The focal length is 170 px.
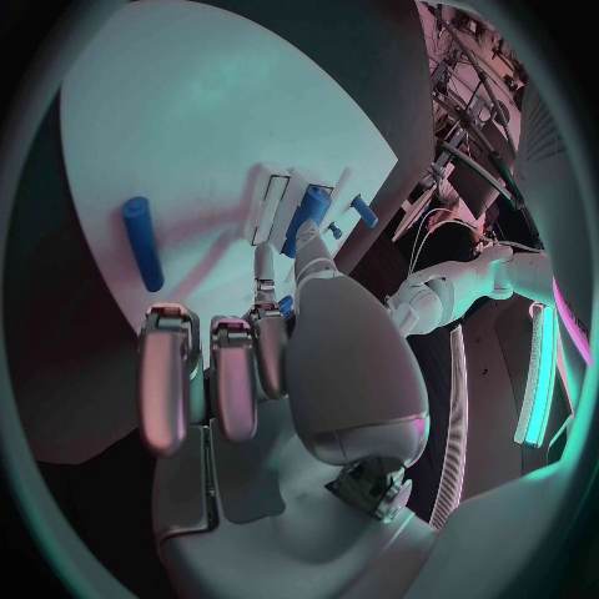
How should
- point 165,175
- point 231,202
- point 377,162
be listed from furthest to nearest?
point 377,162 > point 231,202 > point 165,175

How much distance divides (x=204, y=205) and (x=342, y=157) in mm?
141

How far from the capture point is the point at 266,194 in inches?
4.36

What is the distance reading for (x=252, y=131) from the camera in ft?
0.267

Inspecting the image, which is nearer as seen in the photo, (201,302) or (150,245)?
(150,245)

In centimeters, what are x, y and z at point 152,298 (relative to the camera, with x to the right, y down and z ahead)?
(-11.5, 0.1, 10.7)

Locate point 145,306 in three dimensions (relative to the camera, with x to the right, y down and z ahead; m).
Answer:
(-0.123, 0.006, 0.106)

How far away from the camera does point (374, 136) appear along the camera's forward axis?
0.513 ft

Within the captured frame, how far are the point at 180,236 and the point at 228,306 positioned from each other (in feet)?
0.400

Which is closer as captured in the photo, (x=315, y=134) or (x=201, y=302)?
(x=315, y=134)

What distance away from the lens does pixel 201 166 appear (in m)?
0.076

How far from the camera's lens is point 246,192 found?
112 mm

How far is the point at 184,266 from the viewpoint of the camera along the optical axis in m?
0.115

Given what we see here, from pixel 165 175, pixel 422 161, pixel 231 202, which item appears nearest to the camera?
pixel 165 175

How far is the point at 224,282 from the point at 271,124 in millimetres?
128

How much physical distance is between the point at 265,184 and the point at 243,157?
0.070 feet

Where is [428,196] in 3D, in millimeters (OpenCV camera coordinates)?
(1249, -763, 1188)

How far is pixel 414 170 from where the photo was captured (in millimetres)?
358

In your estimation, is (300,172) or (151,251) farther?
(300,172)

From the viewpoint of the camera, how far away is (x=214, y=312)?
0.633 feet

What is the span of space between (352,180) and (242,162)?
0.498 ft

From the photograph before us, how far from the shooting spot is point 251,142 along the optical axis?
0.087 metres
